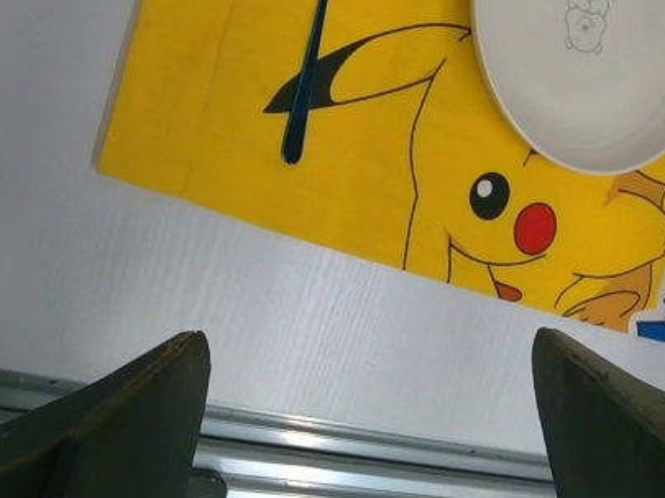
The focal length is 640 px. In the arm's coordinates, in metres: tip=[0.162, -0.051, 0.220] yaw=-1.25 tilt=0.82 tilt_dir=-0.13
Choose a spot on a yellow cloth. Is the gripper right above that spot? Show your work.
Yellow cloth: pixel (406, 122)
Going straight down, the gripper lands at: (208, 246)
Gap right in the image ~ 0.116 m
Gap up in the image ~ 0.066 m
Image right, in the arm's axes = (cos(yaw), sin(yaw)) = (cos(-1.25), sin(-1.25)) = (0.315, -0.949)
Image up, in the arm's axes = (-sin(yaw), cos(yaw)) = (0.949, 0.315)
Move = gap right * image right + gap up * image up = 0.116 * (0.315, -0.949) + 0.066 * (0.949, 0.315) = (0.099, -0.089) m
New position = tip + move = (0.162, -0.051) + (0.099, -0.089) = (0.261, -0.140) m
Distance to move = sqrt(0.099**2 + (-0.089)**2) = 0.133 m
Lined up (within 0.02 m)? 0.133 >= 0.02, so no
